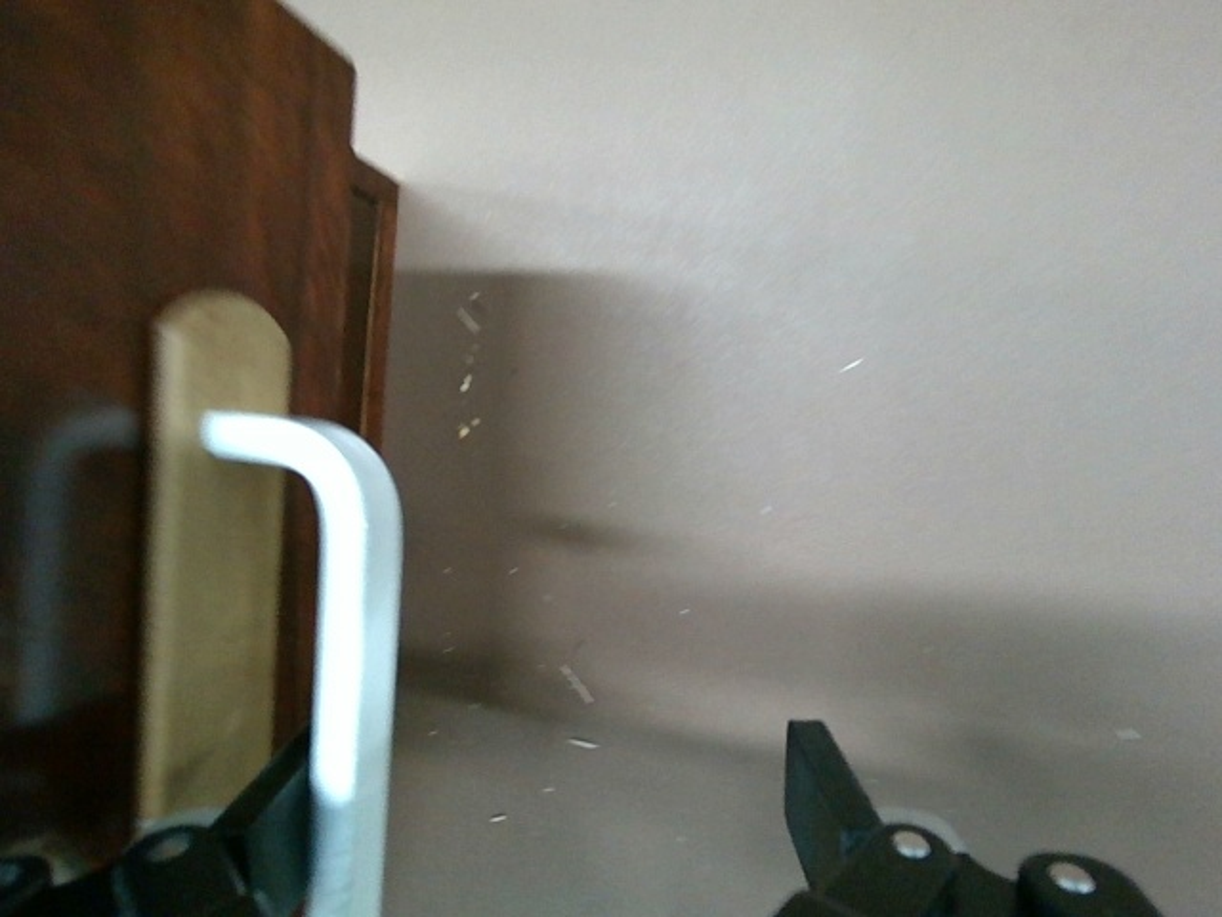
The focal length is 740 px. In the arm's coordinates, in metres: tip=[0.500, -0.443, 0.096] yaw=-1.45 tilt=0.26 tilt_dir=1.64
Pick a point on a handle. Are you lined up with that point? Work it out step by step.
Handle: pixel (352, 591)
Spot straight below the gripper: (665, 619)
Error right in the picture ~ -0.023 m
Error up in the picture ~ 0.044 m
Picture right, in the arm's axes = (cos(yaw), sin(yaw)) = (cos(-1.45), sin(-1.45)) = (0.121, -0.993)
Picture up, in the arm's axes = (-sin(yaw), cos(yaw)) = (0.993, 0.121)
Move = error right * picture right + error up * picture up = -0.023 * (0.121, -0.993) + 0.044 * (0.993, 0.121) = (0.041, 0.028) m
New position = tip + move = (0.500, -0.443) + (0.041, 0.028) = (0.541, -0.415) m
Length of the move = sqrt(0.041**2 + 0.028**2) = 0.050 m
Lined up (within 0.02 m)? 0.050 >= 0.02, so no
